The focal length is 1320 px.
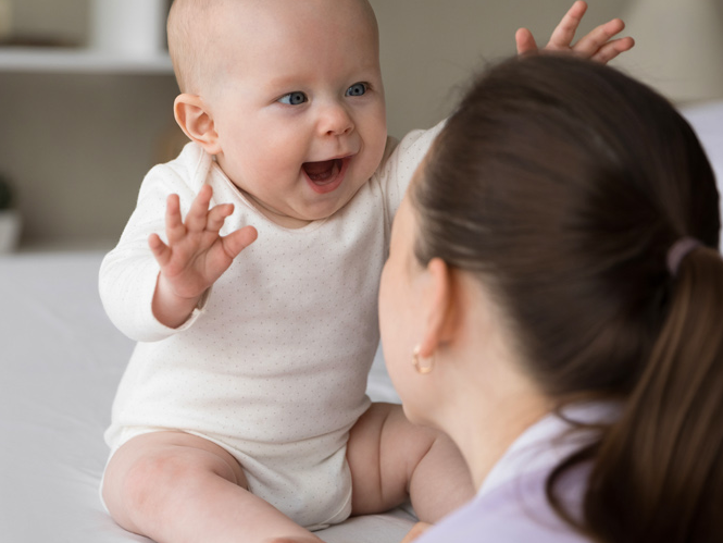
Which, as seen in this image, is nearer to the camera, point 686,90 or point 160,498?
point 160,498

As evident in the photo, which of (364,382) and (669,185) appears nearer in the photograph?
(669,185)

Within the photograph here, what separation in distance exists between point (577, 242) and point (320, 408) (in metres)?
0.42

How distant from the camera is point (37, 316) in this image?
1637mm

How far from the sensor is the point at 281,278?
962 mm

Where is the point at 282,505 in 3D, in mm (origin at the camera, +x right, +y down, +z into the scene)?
(-59, 174, 980)

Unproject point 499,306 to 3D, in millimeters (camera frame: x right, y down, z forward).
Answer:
(71, 18, 671)

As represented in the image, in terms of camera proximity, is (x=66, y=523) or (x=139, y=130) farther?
(x=139, y=130)

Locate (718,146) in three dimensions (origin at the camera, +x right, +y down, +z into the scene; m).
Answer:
(0.56, -0.19, 2.04)

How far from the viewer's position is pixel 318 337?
0.99 metres

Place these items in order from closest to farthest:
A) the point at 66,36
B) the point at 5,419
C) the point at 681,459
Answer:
the point at 681,459
the point at 5,419
the point at 66,36

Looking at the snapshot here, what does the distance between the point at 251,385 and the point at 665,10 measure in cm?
228

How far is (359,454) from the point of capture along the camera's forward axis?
1.03 meters

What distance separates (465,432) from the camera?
0.75 m

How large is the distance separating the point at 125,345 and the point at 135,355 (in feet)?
1.64

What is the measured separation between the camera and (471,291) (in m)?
0.69

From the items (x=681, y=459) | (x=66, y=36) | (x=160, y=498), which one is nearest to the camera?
(x=681, y=459)

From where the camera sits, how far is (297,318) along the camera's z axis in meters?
0.98

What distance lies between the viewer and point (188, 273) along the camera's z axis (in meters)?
0.84

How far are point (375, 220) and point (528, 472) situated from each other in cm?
40

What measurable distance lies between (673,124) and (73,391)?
0.83m

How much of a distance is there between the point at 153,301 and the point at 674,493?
0.41 metres

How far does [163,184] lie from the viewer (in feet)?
3.19
